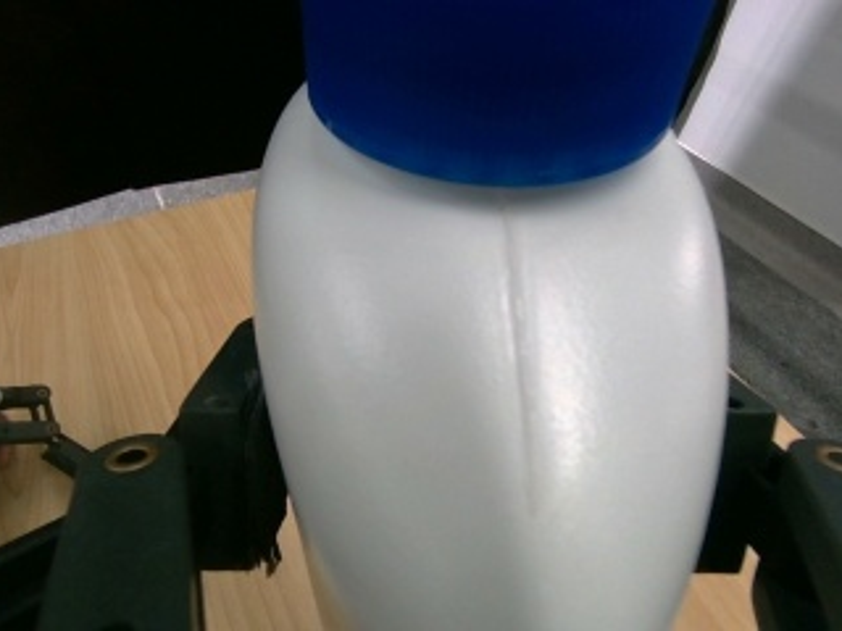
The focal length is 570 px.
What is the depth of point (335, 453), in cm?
6.0
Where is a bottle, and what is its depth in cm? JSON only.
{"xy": [498, 395], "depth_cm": 5.7}
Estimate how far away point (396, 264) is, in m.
0.061
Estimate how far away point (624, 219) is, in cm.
6.5
